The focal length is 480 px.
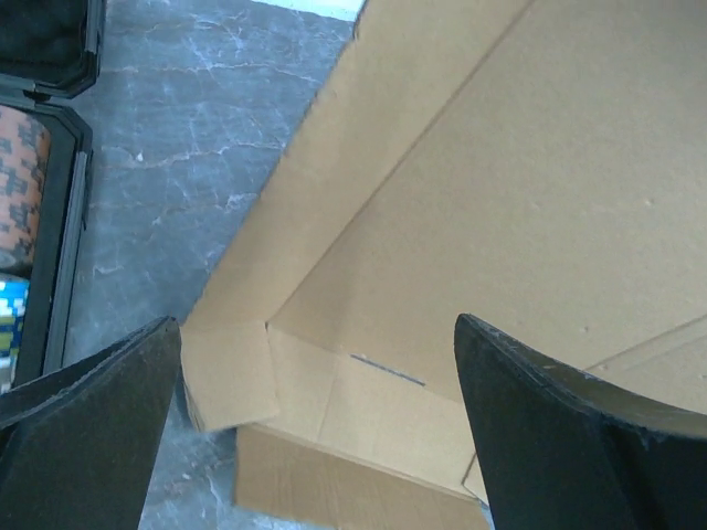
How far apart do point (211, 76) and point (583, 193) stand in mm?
266

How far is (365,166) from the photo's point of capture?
0.194 m

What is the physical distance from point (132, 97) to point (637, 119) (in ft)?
0.945

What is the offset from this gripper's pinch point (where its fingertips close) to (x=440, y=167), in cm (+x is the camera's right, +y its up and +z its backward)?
(4.7, 5.9, -5.0)

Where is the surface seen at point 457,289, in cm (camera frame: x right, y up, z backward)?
(5.6, -1.4, -26.3)

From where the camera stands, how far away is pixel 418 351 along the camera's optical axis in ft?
1.037

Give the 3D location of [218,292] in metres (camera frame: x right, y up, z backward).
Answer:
(-0.072, -0.014, -0.250)

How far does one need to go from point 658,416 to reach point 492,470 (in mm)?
52

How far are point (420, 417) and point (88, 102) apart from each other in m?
0.304

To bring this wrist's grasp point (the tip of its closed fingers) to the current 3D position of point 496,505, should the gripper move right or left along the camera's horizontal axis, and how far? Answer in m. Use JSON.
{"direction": "right", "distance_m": 0.046}

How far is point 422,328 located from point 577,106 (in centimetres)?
15.8

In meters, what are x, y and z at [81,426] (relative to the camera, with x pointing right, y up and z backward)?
(-0.050, -0.030, -0.083)

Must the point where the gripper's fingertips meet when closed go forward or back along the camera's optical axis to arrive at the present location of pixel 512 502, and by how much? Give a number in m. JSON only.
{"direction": "back", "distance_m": 0.043}

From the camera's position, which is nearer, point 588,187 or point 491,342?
point 491,342

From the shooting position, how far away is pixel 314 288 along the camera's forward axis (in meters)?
0.271

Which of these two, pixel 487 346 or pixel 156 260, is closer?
pixel 487 346

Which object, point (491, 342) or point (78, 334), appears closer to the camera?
point (491, 342)

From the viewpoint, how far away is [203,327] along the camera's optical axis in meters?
0.276

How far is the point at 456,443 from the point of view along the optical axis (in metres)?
0.343

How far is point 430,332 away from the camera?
0.298m

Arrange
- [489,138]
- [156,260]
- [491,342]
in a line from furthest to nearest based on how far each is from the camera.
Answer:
1. [156,260]
2. [489,138]
3. [491,342]

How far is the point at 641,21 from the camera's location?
15.2 cm

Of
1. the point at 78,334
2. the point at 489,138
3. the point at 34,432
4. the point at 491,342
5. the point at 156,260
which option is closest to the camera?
the point at 34,432

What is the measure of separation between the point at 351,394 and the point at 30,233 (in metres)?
0.208

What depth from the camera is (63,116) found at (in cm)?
23.3

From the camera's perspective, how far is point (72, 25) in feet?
0.745

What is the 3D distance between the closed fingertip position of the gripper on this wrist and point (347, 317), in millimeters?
143
